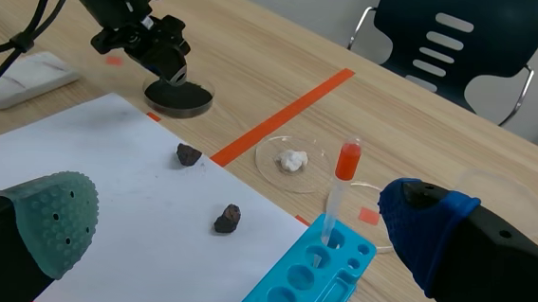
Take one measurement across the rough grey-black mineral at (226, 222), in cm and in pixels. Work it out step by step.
Real size ≈ 2.9 cm
Endpoints: (218, 232), (238, 208)
Size in pixels = √((238 − 218)² + (232 − 208)²) = 31 px
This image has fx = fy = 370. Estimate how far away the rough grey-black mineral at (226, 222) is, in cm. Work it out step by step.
Depth = focal length × real size / size in pixels = 370 × 2.9 / 31 = 34.6 cm
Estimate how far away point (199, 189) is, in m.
0.379
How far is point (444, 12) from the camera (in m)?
1.074
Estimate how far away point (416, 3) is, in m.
1.077
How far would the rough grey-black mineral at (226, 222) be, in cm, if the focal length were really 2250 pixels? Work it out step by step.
Depth = focal length × real size / size in pixels = 2250 × 2.9 / 31 = 210.5 cm
